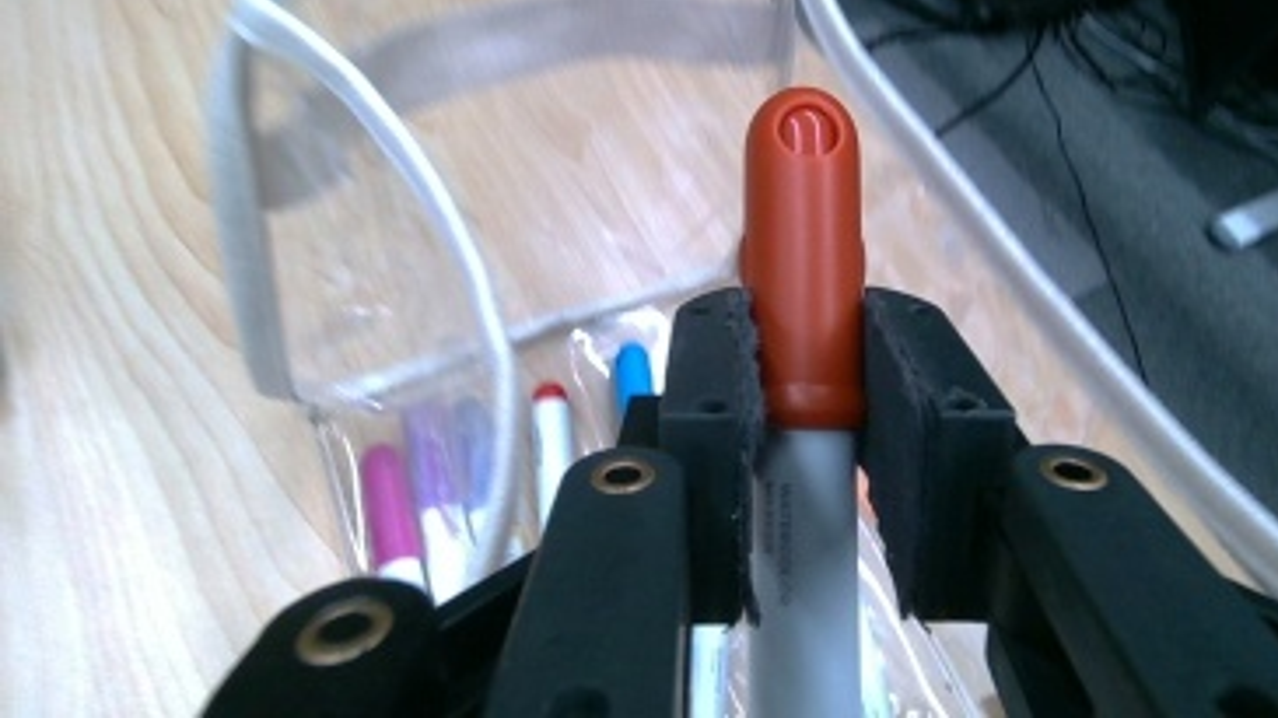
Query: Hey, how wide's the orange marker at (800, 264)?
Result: Approximately 0.019 meters
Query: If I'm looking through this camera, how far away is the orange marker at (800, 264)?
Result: Approximately 0.109 meters
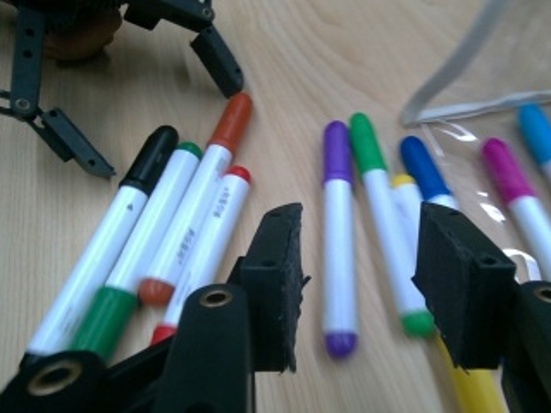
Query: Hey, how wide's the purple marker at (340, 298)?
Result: Approximately 0.014 meters
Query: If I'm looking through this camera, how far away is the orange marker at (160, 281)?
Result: Approximately 0.165 meters
